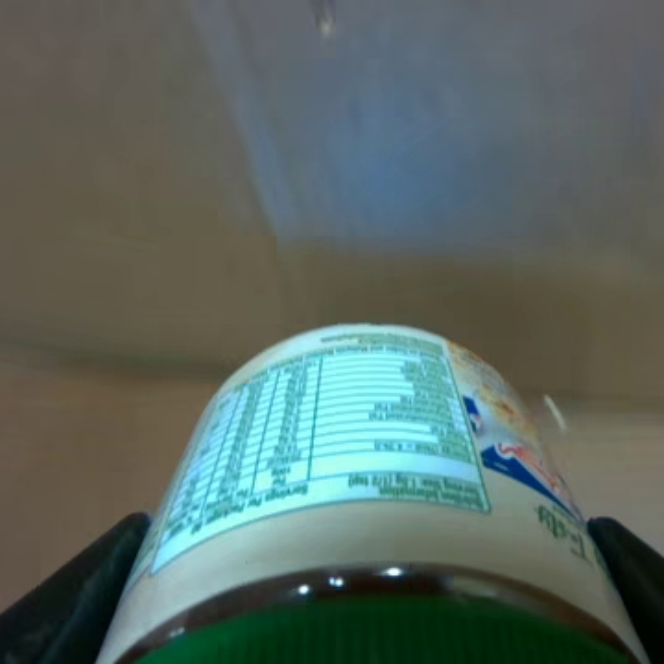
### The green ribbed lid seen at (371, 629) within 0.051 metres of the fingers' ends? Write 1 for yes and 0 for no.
1

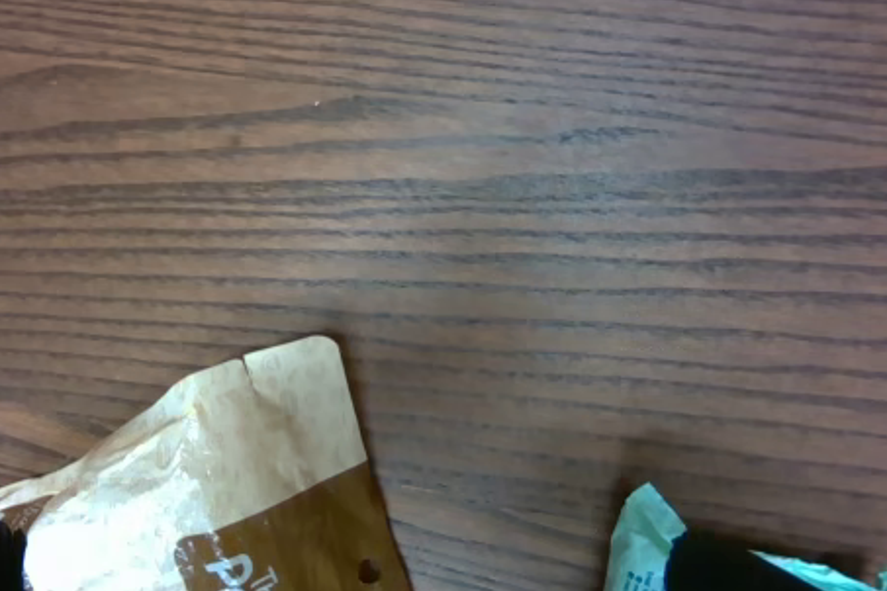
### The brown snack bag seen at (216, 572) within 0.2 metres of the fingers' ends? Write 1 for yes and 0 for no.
1

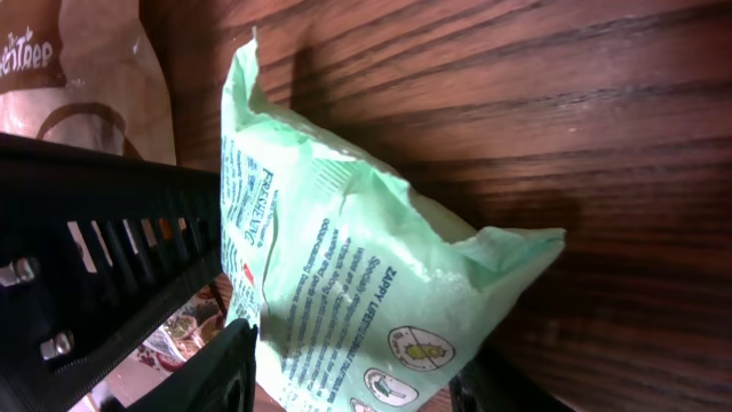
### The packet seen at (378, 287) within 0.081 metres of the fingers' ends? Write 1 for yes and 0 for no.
1

